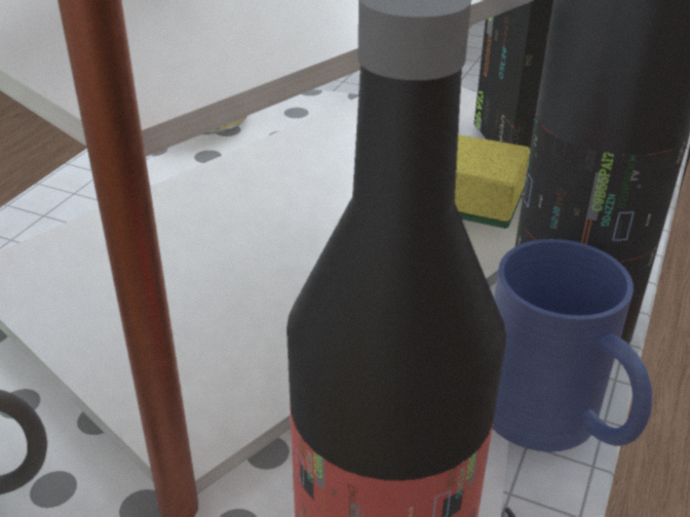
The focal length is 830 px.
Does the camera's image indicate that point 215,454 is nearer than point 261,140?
Yes

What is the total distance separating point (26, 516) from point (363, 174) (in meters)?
0.313

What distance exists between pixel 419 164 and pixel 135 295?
0.539 feet

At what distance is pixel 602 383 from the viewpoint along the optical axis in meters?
0.462

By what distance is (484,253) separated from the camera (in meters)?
0.621

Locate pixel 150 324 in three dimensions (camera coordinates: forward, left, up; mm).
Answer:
(359, 84, -29)

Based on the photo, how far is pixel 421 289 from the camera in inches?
9.82

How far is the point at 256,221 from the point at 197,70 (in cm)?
28.9

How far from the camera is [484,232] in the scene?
0.644m

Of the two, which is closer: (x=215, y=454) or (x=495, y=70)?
(x=215, y=454)

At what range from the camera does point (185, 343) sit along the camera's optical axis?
53.8 centimetres

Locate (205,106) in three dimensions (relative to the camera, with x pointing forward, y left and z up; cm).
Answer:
(34.2, 5.8, 6.3)

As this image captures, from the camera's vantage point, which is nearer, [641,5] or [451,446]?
[451,446]

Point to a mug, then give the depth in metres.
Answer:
[565,348], 0.435 metres

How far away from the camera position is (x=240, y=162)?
73.0 centimetres

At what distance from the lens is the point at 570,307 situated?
0.501m

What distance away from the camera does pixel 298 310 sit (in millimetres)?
279

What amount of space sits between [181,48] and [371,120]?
0.192 meters
